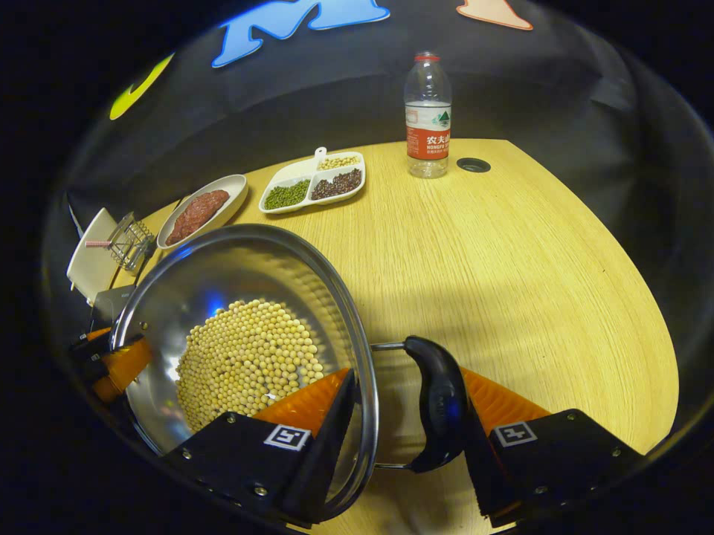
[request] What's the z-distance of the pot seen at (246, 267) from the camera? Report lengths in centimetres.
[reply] About 20.1 centimetres from the camera.
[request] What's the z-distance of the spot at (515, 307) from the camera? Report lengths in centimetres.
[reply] About 16.1 centimetres from the camera.
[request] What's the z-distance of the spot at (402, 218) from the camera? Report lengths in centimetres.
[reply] About 26.0 centimetres from the camera.
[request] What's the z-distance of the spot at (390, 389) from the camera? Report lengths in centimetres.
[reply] About 14.6 centimetres from the camera.
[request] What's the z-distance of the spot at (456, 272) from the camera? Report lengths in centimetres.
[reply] About 19.7 centimetres from the camera.
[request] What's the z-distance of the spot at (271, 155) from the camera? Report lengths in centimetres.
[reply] About 44.2 centimetres from the camera.
